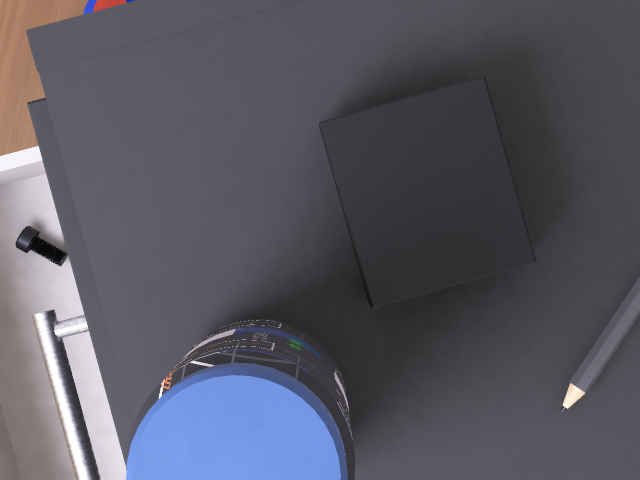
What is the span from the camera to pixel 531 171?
48.4 centimetres

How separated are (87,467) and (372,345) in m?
0.160

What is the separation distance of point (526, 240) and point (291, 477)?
0.485 ft

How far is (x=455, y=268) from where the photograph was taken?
45.4cm

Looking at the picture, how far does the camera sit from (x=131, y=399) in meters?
0.487

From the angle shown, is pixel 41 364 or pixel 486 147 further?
pixel 41 364

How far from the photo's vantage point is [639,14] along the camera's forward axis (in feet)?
1.583

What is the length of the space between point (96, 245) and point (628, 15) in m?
0.232

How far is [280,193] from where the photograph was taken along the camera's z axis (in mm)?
485

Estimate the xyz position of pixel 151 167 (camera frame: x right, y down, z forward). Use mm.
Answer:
(-67, -29, 484)

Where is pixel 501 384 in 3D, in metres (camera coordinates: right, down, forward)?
(0.073, 0.058, 0.487)

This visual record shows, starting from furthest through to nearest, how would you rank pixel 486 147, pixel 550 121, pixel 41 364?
pixel 41 364 > pixel 550 121 > pixel 486 147

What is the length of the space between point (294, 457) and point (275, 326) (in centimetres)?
10.9

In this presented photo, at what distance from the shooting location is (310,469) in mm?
355

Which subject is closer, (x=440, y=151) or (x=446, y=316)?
(x=440, y=151)

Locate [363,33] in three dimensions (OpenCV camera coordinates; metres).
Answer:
(0.017, -0.082, 0.483)

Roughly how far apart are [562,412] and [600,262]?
0.203 ft

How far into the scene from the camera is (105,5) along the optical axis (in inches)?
39.59

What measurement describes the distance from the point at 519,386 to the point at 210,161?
15.4 cm

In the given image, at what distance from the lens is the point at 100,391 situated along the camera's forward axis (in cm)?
75.1

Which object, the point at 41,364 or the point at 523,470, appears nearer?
the point at 523,470

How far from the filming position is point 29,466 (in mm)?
753

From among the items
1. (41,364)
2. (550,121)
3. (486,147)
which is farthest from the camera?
(41,364)
